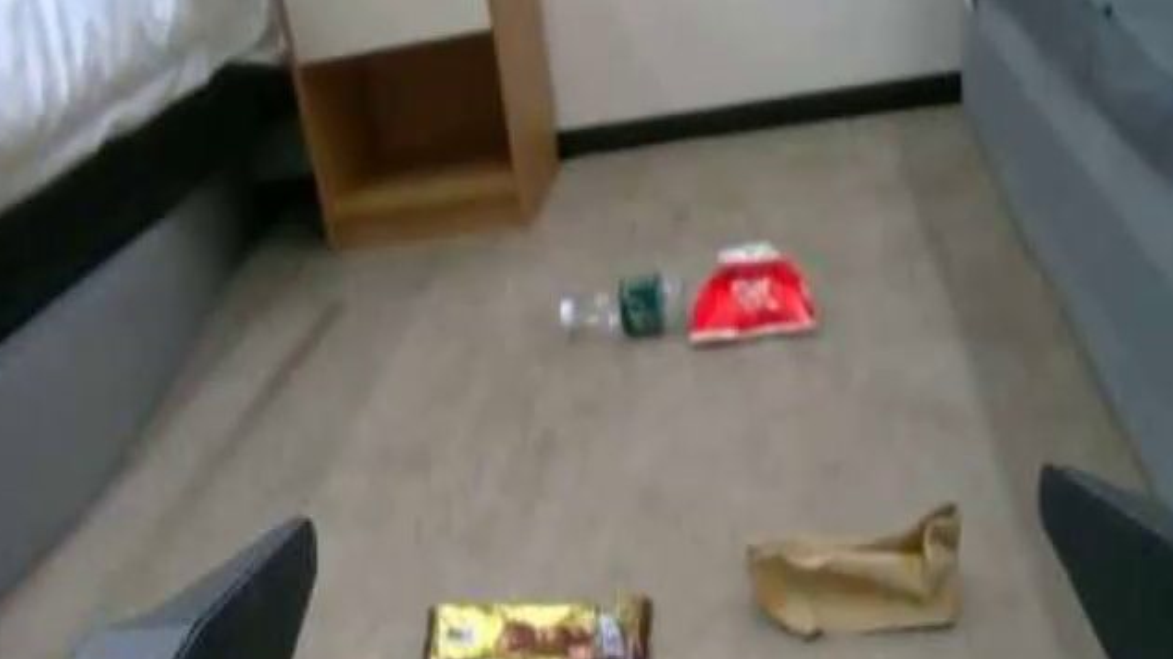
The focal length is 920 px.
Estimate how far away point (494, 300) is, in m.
1.45
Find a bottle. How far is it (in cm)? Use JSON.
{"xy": [642, 308], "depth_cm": 124.2}
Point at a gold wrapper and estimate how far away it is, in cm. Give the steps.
Position in the image: (481, 641)
Edge pixels: (427, 645), (649, 636)
Size in pixels = √((649 − 427)² + (645 − 636)²) = 222 px
True size ≈ 20.2 cm
Distance from the camera = focal length × true size ÷ size in pixels = 920 × 20.2 ÷ 222 = 83.7 cm
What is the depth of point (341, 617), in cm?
91.3
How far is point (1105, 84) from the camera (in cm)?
84.4
